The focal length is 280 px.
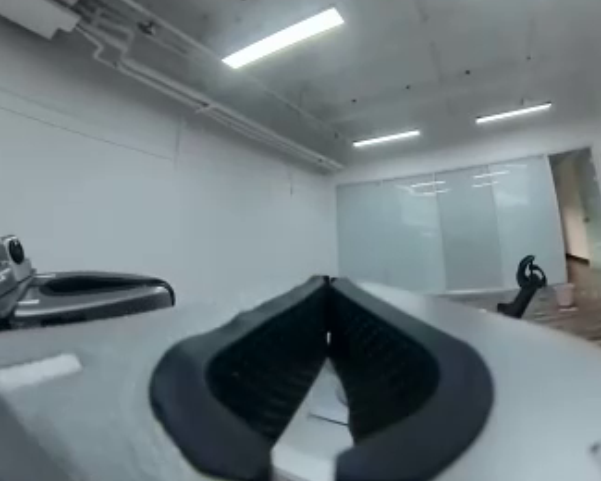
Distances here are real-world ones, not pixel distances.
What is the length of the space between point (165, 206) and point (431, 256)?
439.0 centimetres

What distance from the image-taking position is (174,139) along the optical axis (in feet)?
10.079

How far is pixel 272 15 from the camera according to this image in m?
2.326

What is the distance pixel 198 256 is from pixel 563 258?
5.440 m

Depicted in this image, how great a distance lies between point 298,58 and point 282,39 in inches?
63.76

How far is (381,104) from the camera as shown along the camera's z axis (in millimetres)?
4291

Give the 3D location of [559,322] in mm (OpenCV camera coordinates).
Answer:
(2795, 1163, 2529)

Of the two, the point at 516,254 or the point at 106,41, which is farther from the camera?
the point at 516,254

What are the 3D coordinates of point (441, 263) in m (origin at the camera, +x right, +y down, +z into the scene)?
(2.502, 0.526, 4.856)

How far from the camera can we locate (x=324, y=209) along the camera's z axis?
567.0 cm

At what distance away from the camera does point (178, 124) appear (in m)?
3.087

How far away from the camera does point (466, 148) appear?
4.393m

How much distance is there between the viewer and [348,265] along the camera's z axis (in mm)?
5873

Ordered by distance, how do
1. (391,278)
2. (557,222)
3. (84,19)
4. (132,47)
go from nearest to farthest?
(84,19) → (132,47) → (557,222) → (391,278)

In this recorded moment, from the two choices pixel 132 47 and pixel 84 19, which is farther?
pixel 132 47

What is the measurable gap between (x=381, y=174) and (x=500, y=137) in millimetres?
2390

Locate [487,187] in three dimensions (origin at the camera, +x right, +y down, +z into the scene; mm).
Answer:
(3277, -738, 4274)

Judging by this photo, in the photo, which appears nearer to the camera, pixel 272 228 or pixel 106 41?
pixel 106 41

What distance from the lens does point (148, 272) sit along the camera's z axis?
286.4 centimetres

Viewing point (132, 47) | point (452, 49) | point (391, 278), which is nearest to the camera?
point (132, 47)

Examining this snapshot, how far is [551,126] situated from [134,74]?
6174 mm

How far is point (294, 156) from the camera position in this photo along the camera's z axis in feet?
16.301

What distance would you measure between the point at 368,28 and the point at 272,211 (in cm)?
300.8
